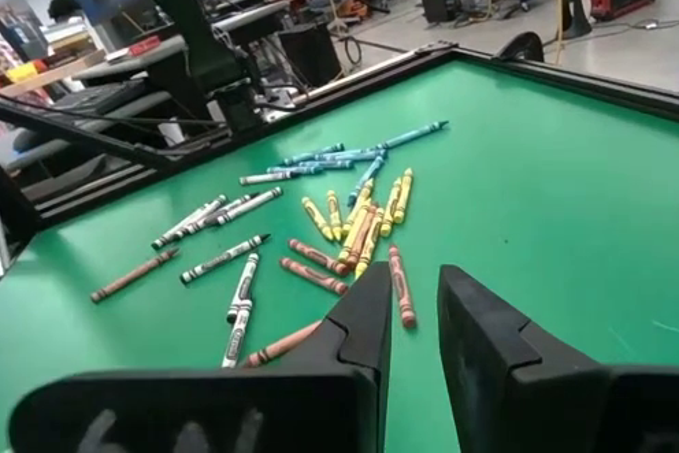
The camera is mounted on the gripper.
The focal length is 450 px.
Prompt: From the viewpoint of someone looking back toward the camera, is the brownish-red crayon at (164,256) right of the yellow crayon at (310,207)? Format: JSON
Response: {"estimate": "yes"}

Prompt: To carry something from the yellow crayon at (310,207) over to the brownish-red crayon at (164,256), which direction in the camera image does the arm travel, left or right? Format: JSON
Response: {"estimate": "left"}

